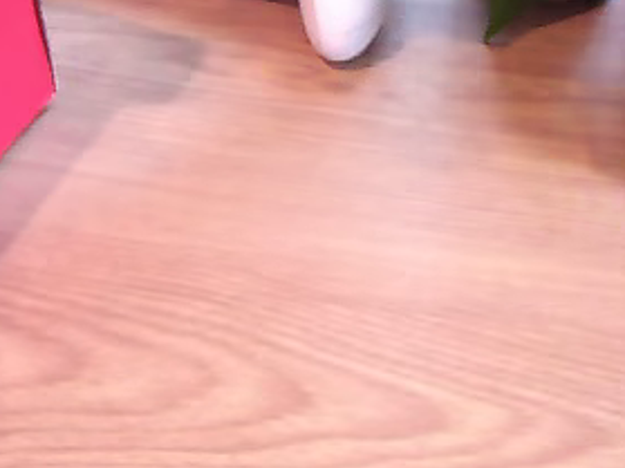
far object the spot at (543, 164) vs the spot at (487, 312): The spot at (543, 164).
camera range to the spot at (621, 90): 39.1 centimeters.
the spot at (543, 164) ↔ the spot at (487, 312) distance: 7.4 centimeters.
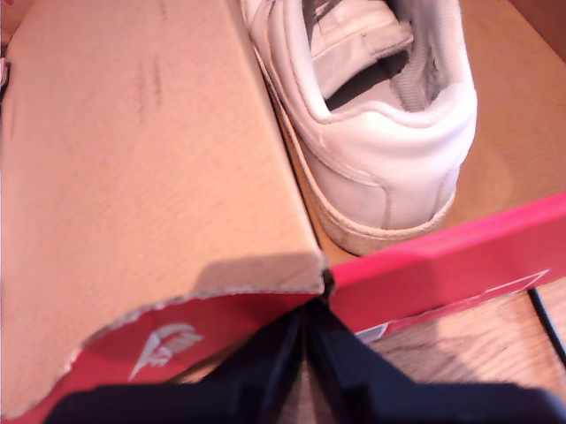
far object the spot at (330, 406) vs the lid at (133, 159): The lid at (133, 159).
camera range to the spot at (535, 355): 19.0 centimeters.
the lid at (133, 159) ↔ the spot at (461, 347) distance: 17.0 centimeters.
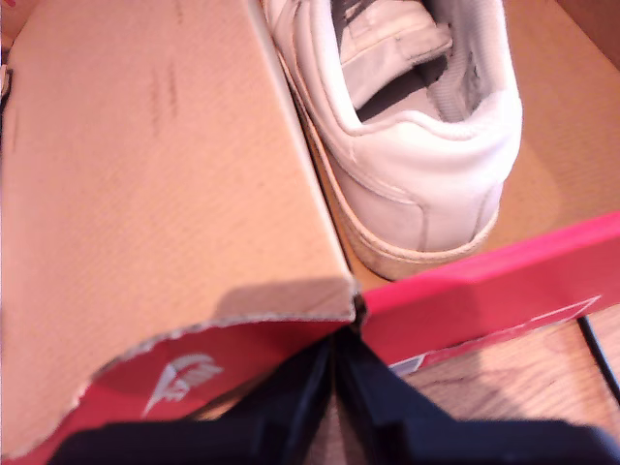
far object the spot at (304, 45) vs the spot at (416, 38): The spot at (416, 38).
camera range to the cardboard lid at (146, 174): 14.7 centimeters.
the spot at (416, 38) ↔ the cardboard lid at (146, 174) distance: 12.3 centimeters.
